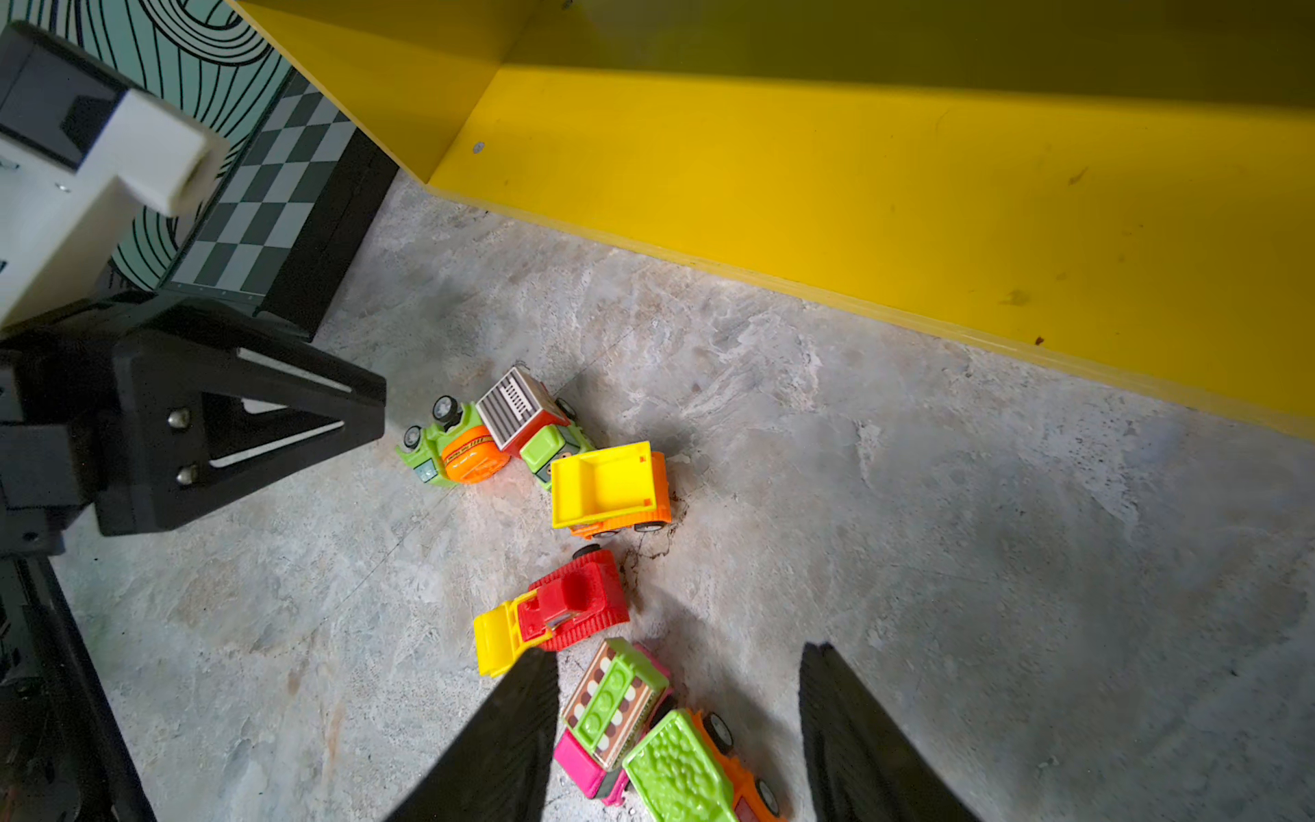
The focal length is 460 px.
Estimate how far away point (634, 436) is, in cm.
22.0
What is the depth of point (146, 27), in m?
0.429
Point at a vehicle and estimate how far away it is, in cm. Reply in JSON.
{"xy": [572, 603], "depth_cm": 17.2}
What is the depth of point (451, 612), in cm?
22.5
